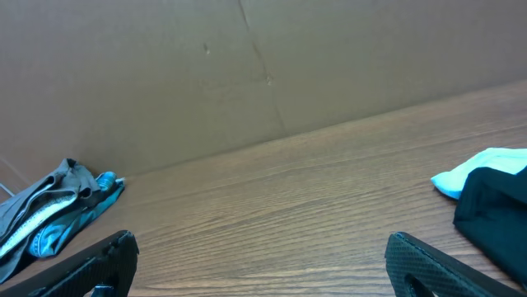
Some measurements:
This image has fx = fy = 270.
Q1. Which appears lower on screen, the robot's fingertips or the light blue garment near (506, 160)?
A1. the robot's fingertips

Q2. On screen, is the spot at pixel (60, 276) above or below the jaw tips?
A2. below

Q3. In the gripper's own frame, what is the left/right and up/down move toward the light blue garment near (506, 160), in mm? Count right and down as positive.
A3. [+300, +78]

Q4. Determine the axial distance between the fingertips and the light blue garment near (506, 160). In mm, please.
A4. 220

